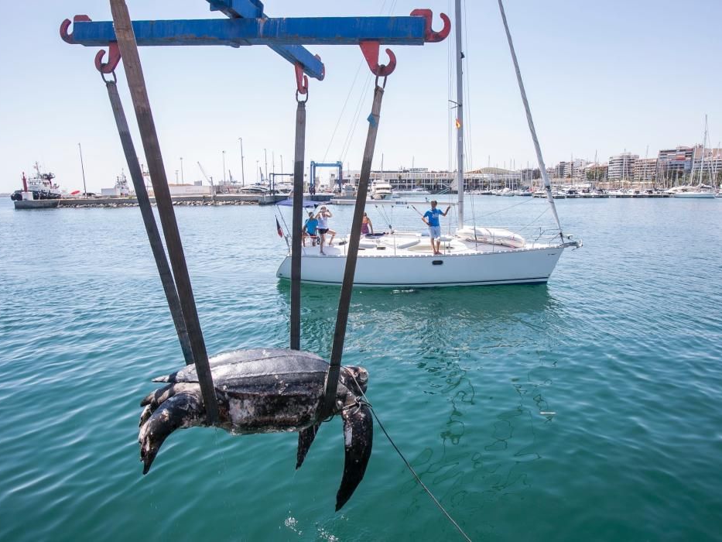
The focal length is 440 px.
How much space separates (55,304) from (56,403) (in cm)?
1073

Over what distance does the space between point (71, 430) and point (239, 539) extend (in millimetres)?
4967

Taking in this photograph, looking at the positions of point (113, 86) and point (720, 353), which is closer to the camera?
point (113, 86)

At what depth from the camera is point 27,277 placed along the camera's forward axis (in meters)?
24.7

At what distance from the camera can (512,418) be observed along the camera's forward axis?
9.43 metres

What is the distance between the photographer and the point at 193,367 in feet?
16.3

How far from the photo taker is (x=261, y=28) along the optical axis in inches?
185

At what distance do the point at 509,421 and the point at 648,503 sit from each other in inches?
114

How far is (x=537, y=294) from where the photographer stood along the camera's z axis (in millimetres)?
20226

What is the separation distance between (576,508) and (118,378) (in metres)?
10.6

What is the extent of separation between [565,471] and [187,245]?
3838cm

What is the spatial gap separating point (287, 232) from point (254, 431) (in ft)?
55.1

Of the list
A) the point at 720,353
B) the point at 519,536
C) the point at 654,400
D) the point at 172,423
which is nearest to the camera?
the point at 172,423

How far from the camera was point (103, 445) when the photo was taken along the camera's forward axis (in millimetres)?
8339

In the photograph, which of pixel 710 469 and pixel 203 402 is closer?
pixel 203 402

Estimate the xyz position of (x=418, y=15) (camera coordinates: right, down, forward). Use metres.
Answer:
(0.57, -2.53, 4.40)

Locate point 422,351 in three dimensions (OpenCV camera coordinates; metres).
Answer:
(1.87, 2.45, 13.55)

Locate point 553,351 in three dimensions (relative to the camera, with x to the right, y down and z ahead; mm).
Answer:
(5817, 2423, 13376)

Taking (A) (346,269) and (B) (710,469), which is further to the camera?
(B) (710,469)

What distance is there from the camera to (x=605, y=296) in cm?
1980

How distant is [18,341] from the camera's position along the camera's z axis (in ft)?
46.1

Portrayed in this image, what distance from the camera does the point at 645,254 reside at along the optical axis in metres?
32.0

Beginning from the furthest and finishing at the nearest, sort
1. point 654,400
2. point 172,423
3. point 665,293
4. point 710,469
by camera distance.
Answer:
point 665,293 > point 654,400 > point 710,469 > point 172,423
